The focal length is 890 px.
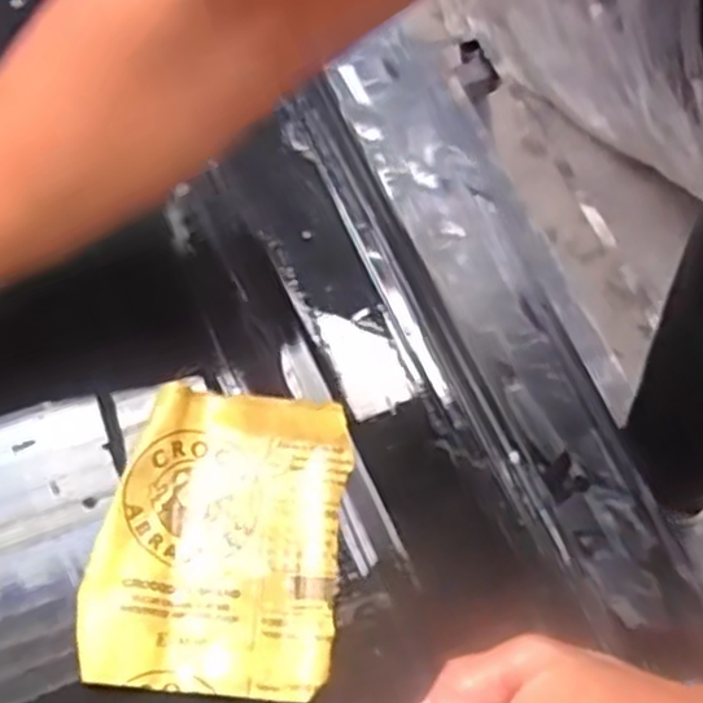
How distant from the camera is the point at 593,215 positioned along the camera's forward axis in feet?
5.28

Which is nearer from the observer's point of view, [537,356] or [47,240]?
[47,240]

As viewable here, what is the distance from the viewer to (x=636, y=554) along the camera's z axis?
43.3 cm

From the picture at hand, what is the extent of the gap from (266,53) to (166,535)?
8.29 inches

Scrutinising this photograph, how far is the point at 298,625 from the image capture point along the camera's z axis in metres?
0.38

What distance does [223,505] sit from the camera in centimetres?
40.9

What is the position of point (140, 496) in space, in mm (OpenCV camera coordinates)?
(-98, 67, 400)

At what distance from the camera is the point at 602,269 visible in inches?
80.82

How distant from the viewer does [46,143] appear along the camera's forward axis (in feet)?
1.16

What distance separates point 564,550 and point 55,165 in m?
0.29

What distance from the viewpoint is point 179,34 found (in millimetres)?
340

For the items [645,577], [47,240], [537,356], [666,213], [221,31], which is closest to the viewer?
[221,31]

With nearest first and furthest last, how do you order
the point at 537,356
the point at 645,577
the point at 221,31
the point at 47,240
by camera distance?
the point at 221,31 → the point at 47,240 → the point at 645,577 → the point at 537,356

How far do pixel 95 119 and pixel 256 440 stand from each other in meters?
0.16

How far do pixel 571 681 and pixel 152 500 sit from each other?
199 millimetres

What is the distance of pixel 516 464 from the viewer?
0.45m

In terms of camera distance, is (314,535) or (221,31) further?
(314,535)

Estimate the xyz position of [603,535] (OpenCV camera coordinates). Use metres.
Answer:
(0.121, 0.089, 0.429)

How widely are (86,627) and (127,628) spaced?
0.70 inches

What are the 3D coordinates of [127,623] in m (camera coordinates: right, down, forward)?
(-0.098, 0.120, 0.375)

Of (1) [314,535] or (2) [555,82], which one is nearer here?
(1) [314,535]

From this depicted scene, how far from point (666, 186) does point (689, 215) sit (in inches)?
3.52

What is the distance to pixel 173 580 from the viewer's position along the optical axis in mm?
388
